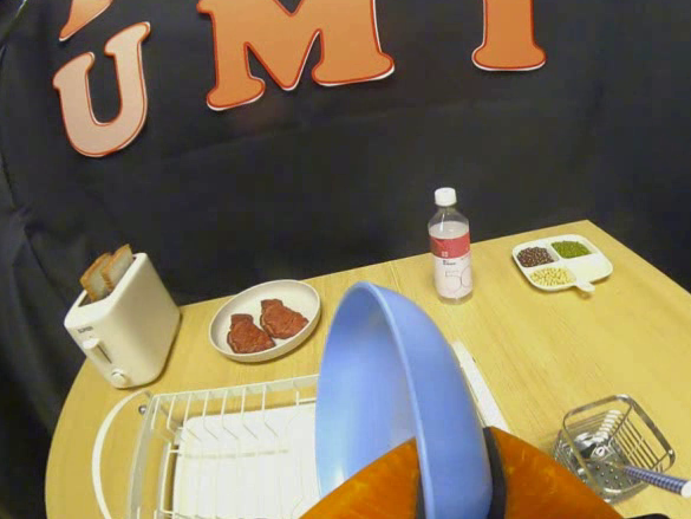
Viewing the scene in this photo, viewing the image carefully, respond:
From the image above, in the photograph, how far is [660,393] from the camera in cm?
29.6

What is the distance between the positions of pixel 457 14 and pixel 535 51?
168 mm

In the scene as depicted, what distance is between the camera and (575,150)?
0.654m

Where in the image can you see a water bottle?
[450, 247]

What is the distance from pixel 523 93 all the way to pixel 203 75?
0.591 m

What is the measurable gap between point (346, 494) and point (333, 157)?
65.8 centimetres

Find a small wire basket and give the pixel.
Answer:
(615,442)

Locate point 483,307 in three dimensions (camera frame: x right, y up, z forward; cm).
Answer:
(20.4, -8.3, 54.6)

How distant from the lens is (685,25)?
1.450 feet

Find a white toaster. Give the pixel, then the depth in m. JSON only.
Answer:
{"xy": [122, 320], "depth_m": 0.491}

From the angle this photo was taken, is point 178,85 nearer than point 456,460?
No

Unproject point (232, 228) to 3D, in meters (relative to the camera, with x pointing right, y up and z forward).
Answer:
(-0.231, 0.070, 0.756)

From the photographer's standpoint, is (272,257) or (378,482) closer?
(378,482)

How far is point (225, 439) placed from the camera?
412 millimetres

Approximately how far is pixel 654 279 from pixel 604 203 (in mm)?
297

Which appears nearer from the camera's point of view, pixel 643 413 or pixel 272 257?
pixel 643 413

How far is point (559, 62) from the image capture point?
56.3cm

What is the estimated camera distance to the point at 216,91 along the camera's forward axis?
2.009 feet

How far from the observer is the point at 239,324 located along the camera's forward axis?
1.992 feet

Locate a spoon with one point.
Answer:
[651,478]

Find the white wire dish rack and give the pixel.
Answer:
(208, 460)

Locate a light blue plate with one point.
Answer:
[385,389]

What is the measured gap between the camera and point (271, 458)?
1.227ft
